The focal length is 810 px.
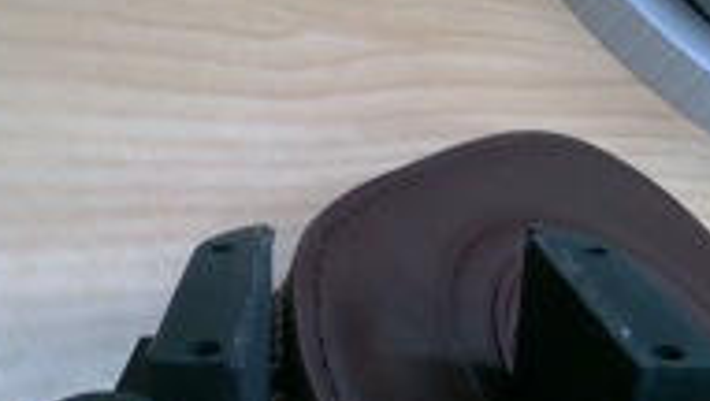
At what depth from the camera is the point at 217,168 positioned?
0.151 metres

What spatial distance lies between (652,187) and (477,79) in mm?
67

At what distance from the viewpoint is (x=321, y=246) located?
106 millimetres

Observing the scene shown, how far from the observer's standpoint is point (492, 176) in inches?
5.08

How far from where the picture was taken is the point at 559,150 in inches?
5.69

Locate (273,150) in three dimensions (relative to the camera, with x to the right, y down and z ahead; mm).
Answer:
(-17, -10, 162)

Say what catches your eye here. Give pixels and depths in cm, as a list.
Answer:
- pouch (425, 287): 11.2 cm

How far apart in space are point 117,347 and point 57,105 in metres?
0.049

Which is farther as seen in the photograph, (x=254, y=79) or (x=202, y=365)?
(x=254, y=79)

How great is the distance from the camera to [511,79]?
8.75 inches

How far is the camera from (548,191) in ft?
0.431

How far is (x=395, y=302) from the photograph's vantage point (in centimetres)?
10.7

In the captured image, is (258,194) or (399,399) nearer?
(399,399)

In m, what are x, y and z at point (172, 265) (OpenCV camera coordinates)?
(-0.031, 0.011, 0.133)

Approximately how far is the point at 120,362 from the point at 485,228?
5.9 centimetres

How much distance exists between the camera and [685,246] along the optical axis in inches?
5.92

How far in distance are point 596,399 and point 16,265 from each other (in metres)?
0.086

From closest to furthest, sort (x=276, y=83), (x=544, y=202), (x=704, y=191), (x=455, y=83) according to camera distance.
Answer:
(x=544, y=202)
(x=276, y=83)
(x=455, y=83)
(x=704, y=191)
